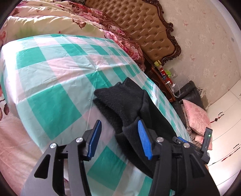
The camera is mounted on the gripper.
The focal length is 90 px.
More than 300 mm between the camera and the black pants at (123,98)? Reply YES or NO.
NO.
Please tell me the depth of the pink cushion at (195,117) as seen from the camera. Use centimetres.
81.3 cm.
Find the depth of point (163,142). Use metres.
0.069 m.
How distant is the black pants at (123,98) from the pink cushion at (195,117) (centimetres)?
111.5 cm.
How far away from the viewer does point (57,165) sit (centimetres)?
4.5 cm.
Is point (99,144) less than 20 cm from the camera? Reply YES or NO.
YES.
